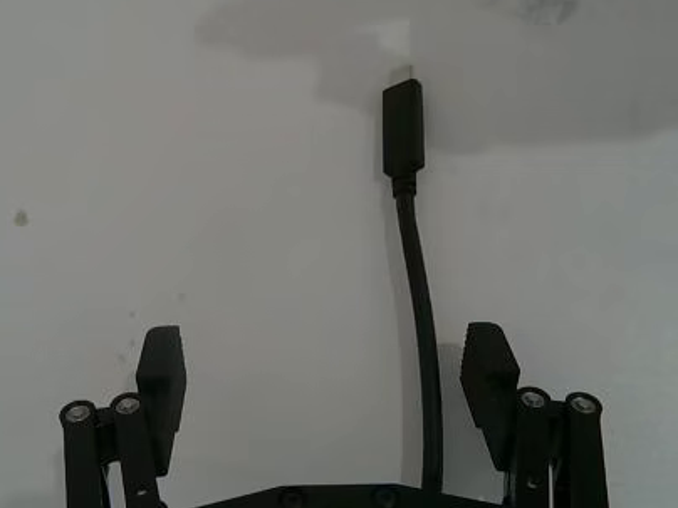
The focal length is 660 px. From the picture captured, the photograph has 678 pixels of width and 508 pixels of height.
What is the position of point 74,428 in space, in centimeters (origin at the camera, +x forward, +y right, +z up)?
(13.6, -5.6, -3.7)

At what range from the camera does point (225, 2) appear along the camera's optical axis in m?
0.242

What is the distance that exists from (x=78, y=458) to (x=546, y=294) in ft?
0.409

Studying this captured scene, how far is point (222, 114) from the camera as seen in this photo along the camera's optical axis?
0.225m

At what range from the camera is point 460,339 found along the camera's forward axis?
0.185 m

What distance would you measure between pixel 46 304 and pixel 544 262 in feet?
0.512

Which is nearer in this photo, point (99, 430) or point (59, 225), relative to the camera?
point (99, 430)

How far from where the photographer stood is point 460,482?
17.5cm

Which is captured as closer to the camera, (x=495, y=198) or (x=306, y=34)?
(x=495, y=198)

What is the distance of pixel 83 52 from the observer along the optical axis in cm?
24.5

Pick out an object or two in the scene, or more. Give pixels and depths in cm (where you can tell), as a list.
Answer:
- data cable [423, 316]
- plug [401, 131]: 20.2 cm

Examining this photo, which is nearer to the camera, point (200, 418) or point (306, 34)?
point (200, 418)

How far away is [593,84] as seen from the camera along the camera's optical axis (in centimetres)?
20.2

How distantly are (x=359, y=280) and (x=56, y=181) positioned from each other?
11.4cm

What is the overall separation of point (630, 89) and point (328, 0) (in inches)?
4.09

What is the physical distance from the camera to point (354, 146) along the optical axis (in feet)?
0.698

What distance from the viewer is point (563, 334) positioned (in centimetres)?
17.8

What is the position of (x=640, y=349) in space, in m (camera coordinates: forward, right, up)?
(0.173, 0.077, -0.025)
